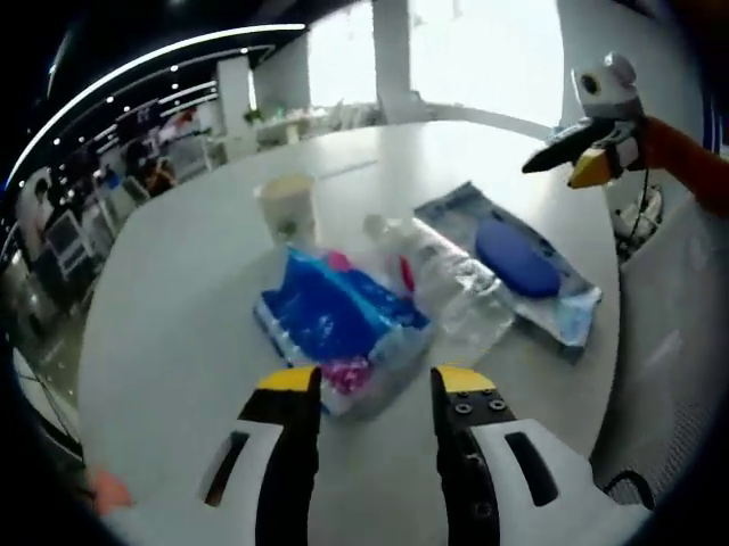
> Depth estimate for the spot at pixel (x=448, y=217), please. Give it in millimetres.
245 mm
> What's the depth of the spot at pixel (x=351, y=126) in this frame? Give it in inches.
85.0 in
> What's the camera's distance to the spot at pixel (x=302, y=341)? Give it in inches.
6.7 in
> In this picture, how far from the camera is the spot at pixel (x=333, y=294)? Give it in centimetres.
16.6 cm
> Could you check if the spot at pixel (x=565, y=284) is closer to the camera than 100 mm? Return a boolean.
False
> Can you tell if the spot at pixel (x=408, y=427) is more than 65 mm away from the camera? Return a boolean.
True
